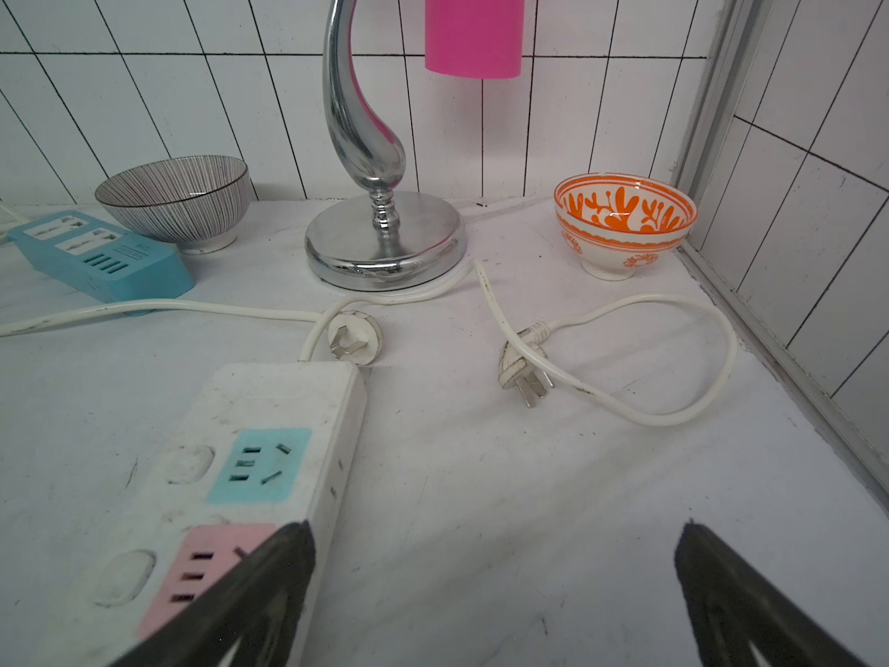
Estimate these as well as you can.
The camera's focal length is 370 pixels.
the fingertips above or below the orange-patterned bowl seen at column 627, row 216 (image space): below
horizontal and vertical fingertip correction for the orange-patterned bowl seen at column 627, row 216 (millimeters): right by 117 and up by 25
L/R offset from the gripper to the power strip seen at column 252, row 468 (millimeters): left by 111
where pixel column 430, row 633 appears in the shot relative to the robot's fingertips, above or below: below
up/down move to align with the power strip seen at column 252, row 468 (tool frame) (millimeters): down by 39
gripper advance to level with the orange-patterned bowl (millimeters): 287
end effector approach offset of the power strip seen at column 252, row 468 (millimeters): 63
